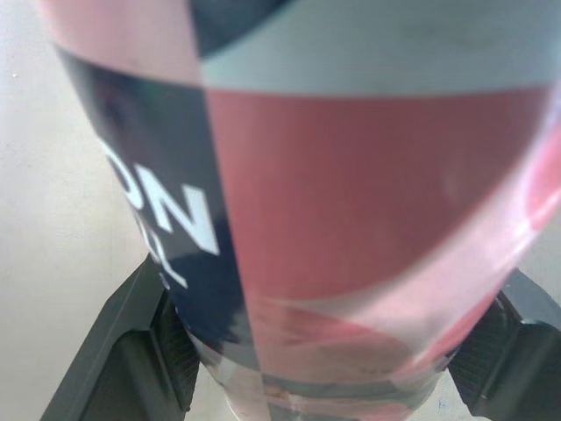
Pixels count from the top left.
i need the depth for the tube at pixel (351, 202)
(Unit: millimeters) Close to 44 mm.
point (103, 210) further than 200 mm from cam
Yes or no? no
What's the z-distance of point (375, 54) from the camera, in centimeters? 3.7 cm, roughly.
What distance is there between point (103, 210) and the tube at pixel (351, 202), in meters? Looks like 0.112 m.
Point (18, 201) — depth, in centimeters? Approximately 12.7 cm.
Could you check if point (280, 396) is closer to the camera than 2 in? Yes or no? no
